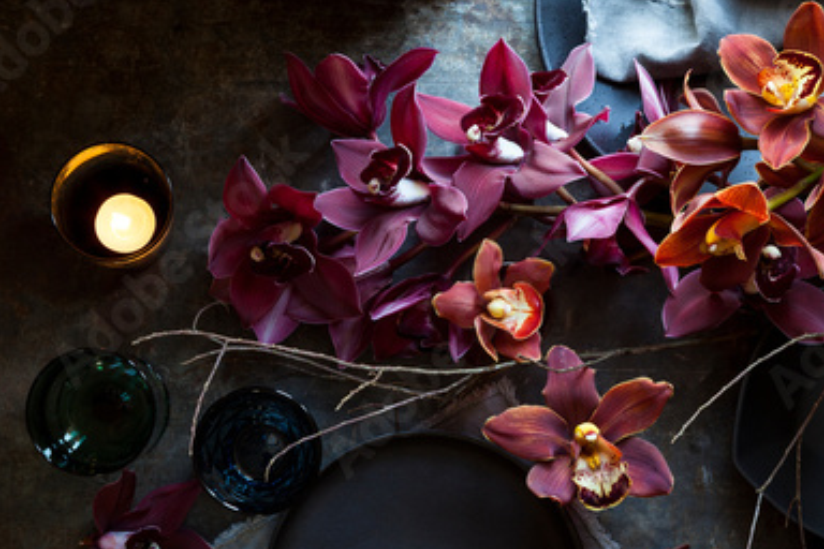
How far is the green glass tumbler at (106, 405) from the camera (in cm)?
97.3
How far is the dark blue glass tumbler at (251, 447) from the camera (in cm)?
97.7
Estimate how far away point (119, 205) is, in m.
0.984
